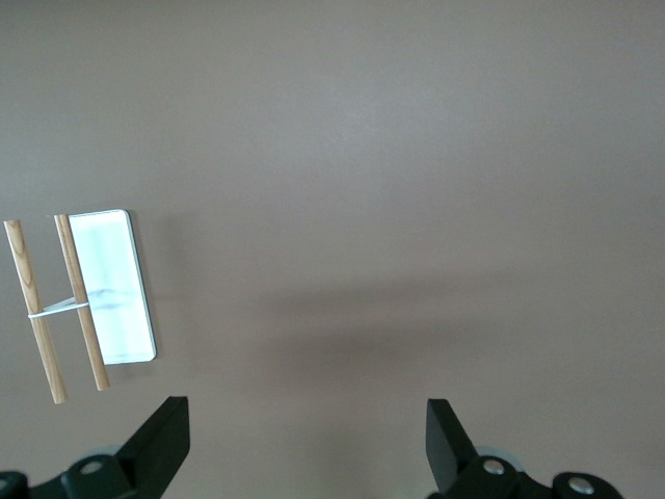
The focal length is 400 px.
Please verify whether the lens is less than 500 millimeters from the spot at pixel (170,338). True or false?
false

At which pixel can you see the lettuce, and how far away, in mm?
not in frame

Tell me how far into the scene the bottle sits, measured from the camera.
bottle not visible

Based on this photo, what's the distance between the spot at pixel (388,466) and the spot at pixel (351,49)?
about 625 millimeters

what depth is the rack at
about 534 millimeters

